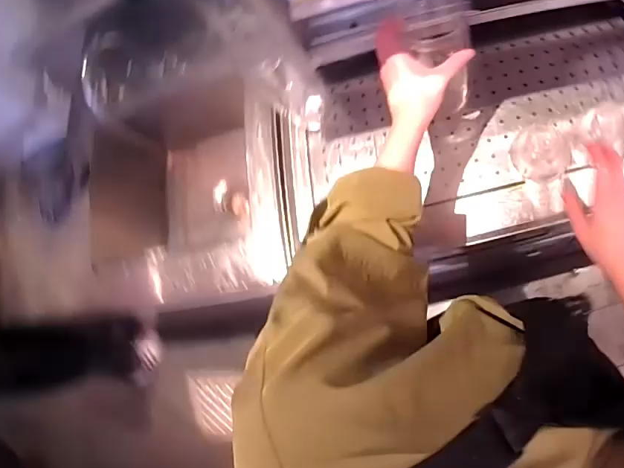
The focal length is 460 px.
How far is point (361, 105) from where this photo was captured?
28.11 inches

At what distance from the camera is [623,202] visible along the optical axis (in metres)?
0.419

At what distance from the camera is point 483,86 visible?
25.39 inches

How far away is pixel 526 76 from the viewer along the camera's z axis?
2.026 feet

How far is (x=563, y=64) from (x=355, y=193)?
1.405 ft

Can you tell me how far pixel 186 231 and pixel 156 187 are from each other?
0.162m

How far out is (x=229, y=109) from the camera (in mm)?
1139

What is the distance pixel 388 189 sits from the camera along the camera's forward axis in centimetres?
46.2

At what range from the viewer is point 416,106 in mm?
477

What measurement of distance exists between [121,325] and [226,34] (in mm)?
1148

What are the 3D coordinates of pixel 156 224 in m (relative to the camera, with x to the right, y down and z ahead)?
(-0.411, -0.011, 1.153)

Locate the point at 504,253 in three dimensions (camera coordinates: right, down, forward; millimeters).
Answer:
(584, 68, 1327)

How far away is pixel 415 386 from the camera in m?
0.220

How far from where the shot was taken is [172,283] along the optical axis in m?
0.825

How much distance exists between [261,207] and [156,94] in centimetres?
39.0

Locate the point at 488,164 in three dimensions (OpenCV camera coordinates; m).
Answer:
(0.252, -0.098, 0.618)
